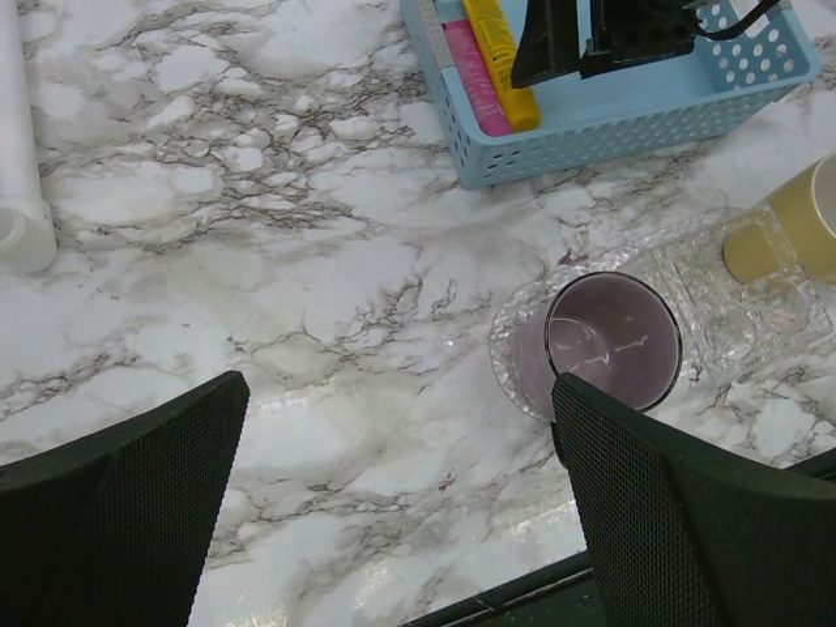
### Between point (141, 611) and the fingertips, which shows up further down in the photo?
Point (141, 611).

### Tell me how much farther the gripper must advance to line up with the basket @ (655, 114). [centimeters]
Around 27.4 cm.

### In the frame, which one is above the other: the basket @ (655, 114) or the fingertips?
The basket @ (655, 114).

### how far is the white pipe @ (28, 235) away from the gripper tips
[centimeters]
Around 31.4 cm.

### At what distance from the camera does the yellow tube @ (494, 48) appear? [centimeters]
Around 42.6 cm.

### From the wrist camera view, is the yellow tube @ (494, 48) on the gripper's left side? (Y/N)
N.

